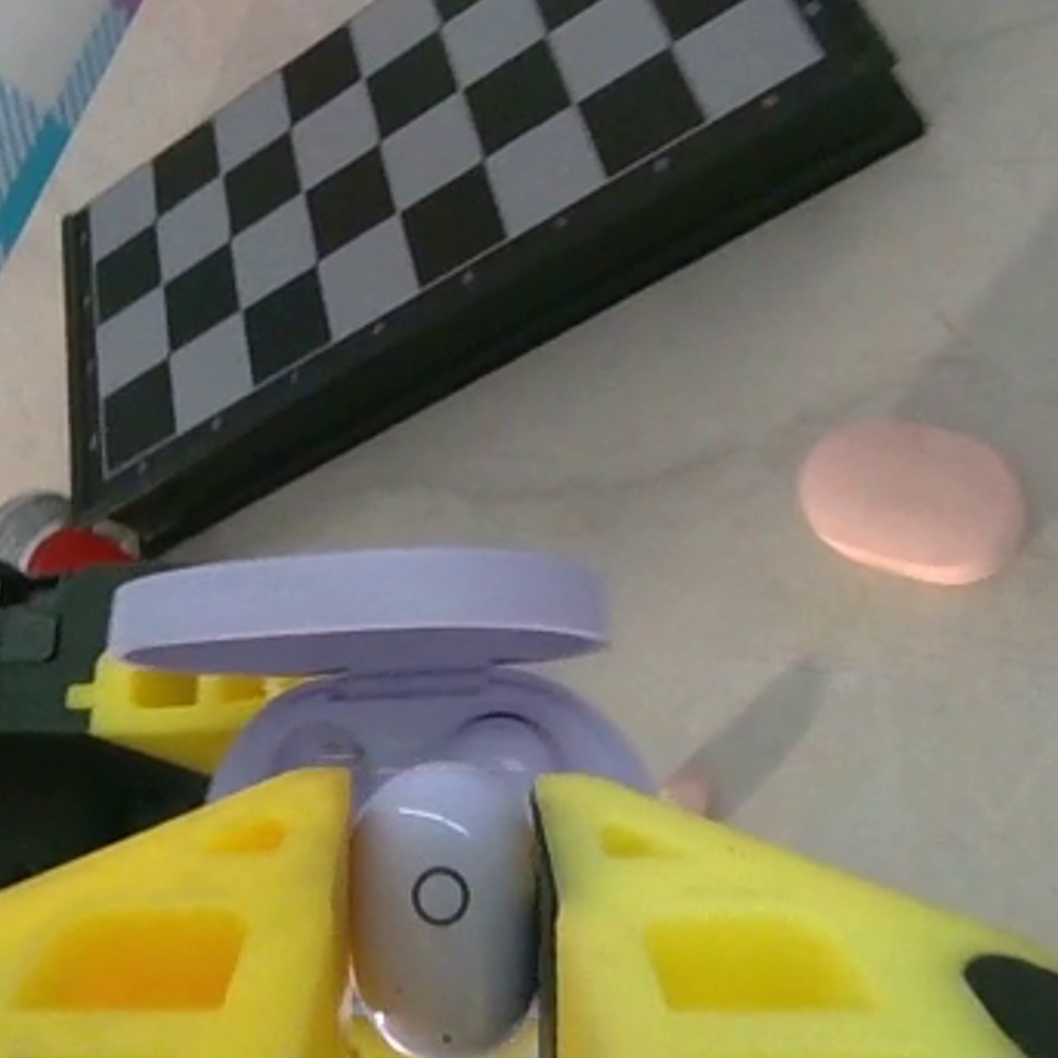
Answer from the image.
Looking at the picture, what's the actual width of the pink case? Report lengths in cm. 4.3 centimetres.
Please report the distance between the lens and the pink case. Report lengths in cm. 33.5 centimetres.
How long is the pink case in reality? Report lengths in cm. 6.2 centimetres.
